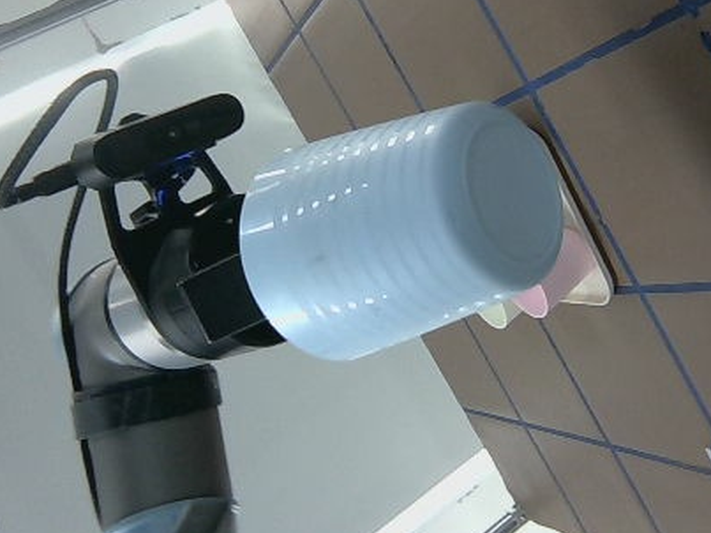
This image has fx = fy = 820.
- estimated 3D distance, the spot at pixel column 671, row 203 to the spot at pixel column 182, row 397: 46.9 centimeters
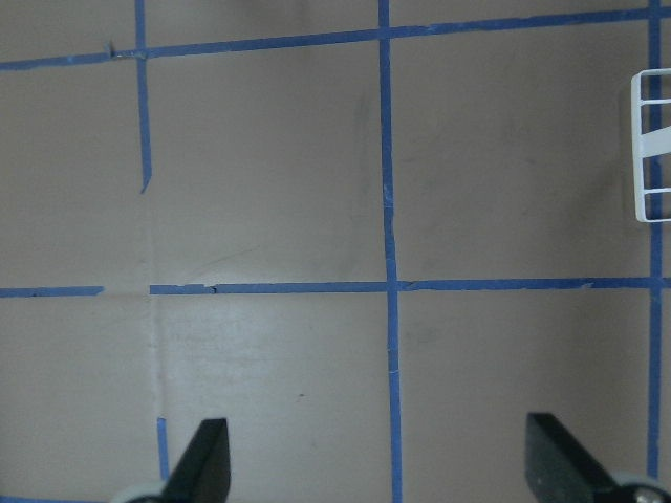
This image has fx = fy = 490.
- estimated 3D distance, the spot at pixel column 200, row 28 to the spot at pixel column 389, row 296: 32.0 centimeters
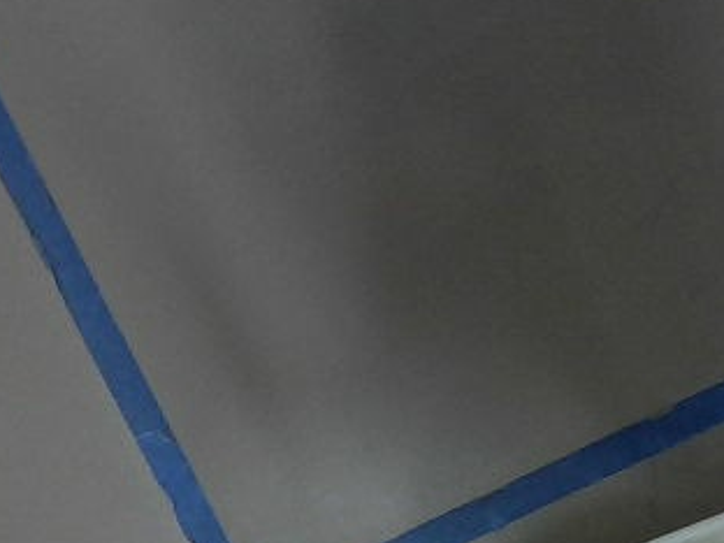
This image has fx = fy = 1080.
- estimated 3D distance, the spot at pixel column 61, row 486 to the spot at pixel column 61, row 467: 0.5 centimeters
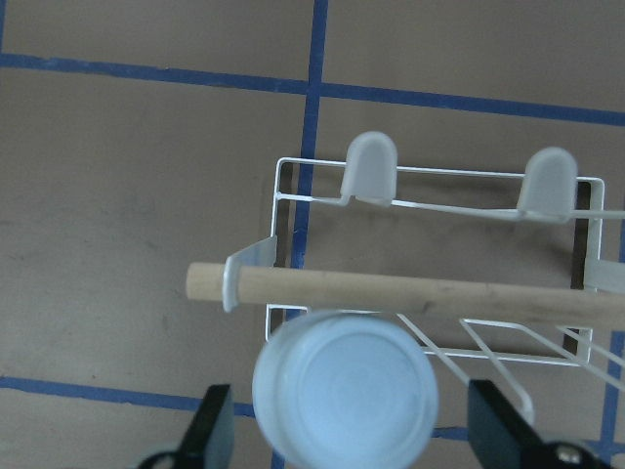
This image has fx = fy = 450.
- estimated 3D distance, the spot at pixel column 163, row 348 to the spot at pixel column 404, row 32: 28.8 centimeters
